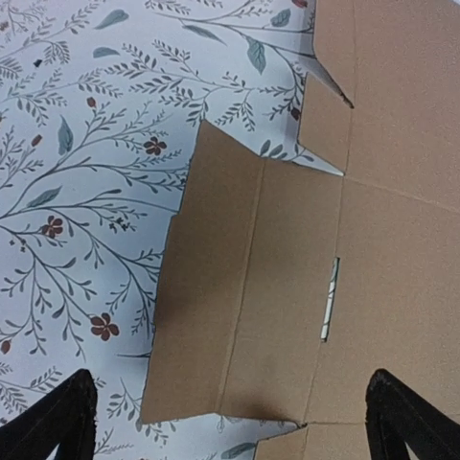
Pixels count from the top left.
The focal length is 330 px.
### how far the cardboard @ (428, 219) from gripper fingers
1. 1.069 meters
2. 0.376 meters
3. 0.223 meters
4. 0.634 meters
3. 0.223 meters

